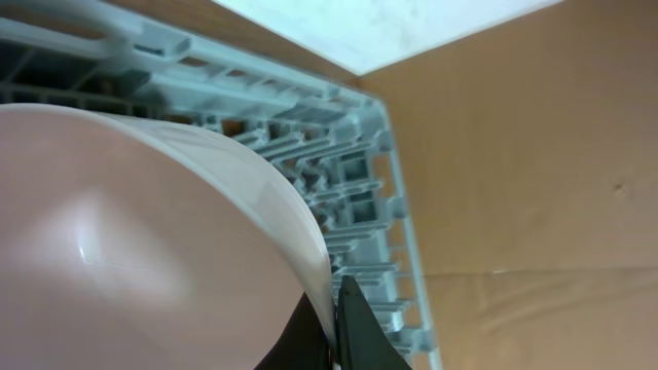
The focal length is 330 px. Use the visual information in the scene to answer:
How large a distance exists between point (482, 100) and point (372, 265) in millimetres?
339

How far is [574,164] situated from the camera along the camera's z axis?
0.503 m

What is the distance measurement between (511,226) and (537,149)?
0.430ft

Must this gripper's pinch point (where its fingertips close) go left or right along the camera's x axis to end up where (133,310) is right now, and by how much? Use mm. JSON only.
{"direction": "left", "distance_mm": 80}

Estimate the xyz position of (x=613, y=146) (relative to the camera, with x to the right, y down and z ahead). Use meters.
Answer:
(0.415, -0.053, 0.477)

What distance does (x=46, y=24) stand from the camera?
15.3 cm

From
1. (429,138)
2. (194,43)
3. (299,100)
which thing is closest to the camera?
(194,43)

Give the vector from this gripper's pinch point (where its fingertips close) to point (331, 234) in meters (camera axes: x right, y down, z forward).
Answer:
(0.008, 0.033, 0.345)

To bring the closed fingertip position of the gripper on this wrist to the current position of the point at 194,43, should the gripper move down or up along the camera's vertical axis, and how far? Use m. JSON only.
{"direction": "up", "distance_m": 0.118}

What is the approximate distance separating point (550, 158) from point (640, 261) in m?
0.184

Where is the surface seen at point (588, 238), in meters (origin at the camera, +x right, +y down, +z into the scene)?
(0.397, 0.084, 0.499)

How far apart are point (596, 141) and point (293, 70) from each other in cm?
47.4

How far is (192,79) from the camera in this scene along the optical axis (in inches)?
9.35

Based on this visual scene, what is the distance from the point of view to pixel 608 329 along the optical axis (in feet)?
1.618

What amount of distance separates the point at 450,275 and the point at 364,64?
1.382 feet

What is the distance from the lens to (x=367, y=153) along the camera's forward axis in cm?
48.3

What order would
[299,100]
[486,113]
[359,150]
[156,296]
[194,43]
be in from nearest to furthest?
[156,296]
[194,43]
[299,100]
[359,150]
[486,113]

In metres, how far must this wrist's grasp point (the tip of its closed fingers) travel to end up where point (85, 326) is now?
0.104

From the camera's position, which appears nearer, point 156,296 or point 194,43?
point 156,296

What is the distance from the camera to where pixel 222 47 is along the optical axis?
215mm

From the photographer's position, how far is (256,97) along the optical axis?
0.299m

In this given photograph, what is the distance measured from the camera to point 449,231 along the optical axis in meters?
0.604

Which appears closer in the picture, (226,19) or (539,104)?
(226,19)

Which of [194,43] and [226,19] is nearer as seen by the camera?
[194,43]

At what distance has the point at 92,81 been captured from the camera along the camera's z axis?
20.9 centimetres

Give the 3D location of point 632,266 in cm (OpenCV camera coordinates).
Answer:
(44.0, 12.0, 47.5)

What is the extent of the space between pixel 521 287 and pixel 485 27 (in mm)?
438
